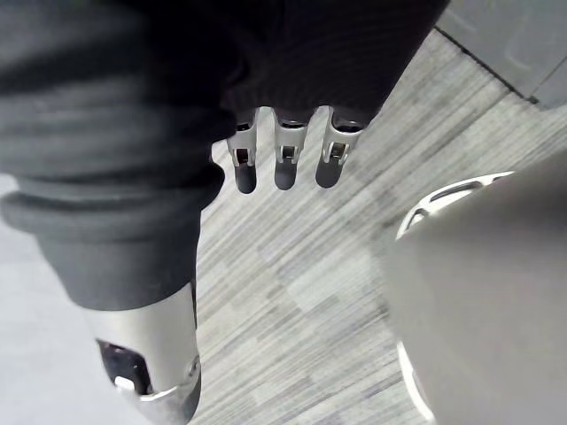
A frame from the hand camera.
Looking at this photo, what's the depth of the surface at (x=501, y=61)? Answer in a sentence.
The surface at (x=501, y=61) sits about 40.1 cm away.
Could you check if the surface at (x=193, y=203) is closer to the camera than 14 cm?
yep
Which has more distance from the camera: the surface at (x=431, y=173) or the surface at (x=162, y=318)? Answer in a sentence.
My answer is the surface at (x=431, y=173).
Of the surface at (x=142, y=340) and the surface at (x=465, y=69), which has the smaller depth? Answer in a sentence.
The surface at (x=142, y=340) is in front.
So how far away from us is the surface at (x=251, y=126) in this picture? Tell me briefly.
Around 13.4 cm.
